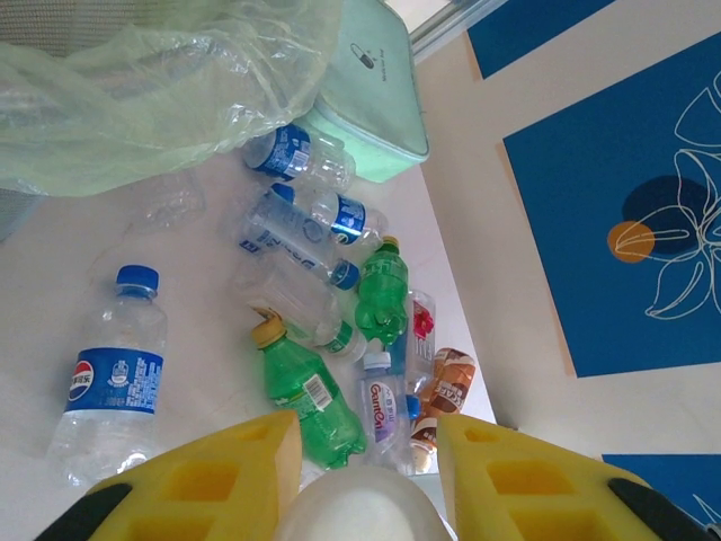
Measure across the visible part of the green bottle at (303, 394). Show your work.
True span ≈ 5.3 cm
Endpoints: (283, 407), (332, 377)
Span in the image = √((332 − 283)² + (407 − 377)²) = 57 px
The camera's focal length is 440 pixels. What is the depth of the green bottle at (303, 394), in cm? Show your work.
Distance from the camera = focal length × true span / span in the image = 440 × 5.3 / 57 = 40.9 cm
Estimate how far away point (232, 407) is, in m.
0.41
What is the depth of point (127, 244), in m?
0.38
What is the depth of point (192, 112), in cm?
13.2
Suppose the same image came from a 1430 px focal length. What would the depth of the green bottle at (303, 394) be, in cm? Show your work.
Distance from the camera = focal length × true span / span in the image = 1430 × 5.3 / 57 = 133.0 cm
